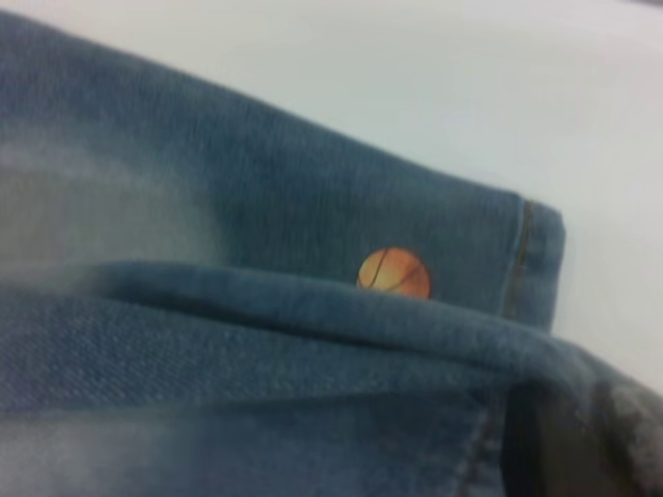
depth from camera for the point at [230, 37]
[a] 35 cm
[b] 20 cm
Answer: [a]
So how far away from us is the point at [254, 171] in this picture?
[a] 8 cm
[b] 20 cm
[c] 31 cm
[d] 12 cm
Answer: [c]
How far away does the point at [367, 110] sit from the point where this was shot?
[a] 68 cm
[b] 138 cm
[c] 280 cm
[d] 33 cm
Answer: [d]
